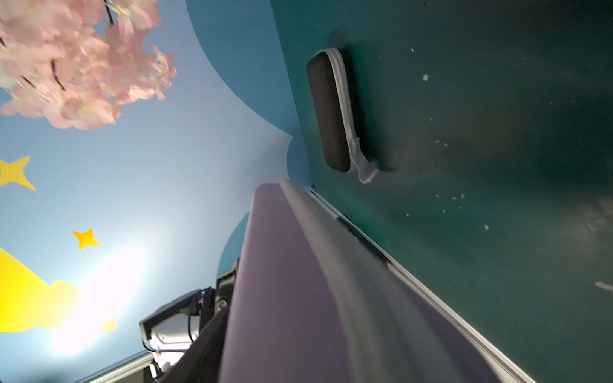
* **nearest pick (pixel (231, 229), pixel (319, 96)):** Pixel (319, 96)
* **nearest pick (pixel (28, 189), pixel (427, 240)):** Pixel (427, 240)
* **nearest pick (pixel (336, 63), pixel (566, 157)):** Pixel (566, 157)
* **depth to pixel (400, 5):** 23.3 cm
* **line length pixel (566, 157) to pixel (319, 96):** 30.8 cm
